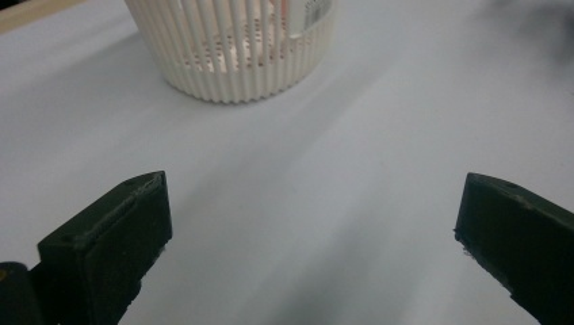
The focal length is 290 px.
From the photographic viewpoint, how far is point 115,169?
0.597 feet

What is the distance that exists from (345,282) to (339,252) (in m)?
0.015

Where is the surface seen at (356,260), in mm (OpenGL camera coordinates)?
(36, -51, -153)

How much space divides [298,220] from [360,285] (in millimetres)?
46

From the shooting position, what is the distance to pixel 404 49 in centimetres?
25.8

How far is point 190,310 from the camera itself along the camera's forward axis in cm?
13.8

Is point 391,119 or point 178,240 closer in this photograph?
point 178,240

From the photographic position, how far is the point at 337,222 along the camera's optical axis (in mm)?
164

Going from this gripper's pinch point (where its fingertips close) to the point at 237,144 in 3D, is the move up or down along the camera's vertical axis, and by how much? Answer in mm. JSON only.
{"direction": "up", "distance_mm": 20}

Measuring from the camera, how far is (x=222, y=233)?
0.526 ft

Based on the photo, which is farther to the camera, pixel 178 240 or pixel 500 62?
pixel 500 62

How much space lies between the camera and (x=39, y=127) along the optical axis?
0.201 m

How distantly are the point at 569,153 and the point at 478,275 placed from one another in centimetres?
11.9

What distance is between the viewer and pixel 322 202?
17.2 cm

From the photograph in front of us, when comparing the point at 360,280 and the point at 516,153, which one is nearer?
the point at 360,280

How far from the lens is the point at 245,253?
0.154 m

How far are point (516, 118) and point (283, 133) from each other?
170 millimetres

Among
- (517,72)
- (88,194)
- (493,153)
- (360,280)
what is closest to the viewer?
(360,280)

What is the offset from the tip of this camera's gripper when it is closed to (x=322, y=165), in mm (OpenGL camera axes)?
(13, 5, -72)

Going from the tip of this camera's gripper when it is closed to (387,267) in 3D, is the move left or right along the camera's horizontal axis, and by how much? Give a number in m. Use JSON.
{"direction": "right", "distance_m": 0.042}

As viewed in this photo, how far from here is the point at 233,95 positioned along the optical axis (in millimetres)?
202

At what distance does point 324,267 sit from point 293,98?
0.125 m

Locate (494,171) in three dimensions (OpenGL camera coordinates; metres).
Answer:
(0.132, -0.005, -0.185)

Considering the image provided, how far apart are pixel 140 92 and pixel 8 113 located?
90mm

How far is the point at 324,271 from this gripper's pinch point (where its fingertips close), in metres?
0.061

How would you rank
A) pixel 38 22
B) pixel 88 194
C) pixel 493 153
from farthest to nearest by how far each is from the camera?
pixel 38 22
pixel 493 153
pixel 88 194

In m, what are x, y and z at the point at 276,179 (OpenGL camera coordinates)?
(-0.006, -0.010, -0.180)
